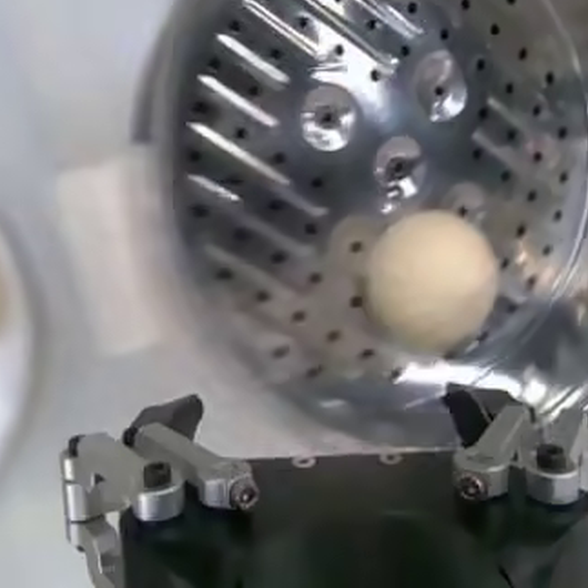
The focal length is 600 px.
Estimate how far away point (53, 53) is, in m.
0.417
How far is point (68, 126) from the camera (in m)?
0.426
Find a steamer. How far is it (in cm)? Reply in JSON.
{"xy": [308, 119], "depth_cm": 32.9}
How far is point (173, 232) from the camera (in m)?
0.263
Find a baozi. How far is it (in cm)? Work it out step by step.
Location: (430, 277)
Endpoints: (400, 340), (461, 218)
Size in pixels = sqrt((461 - 400)^2 + (340 - 218)^2) = 136 px
True size: about 7.6 cm
Distance from the camera = focal length * true size / size in pixels = 600 * 7.6 / 136 = 33.5 cm
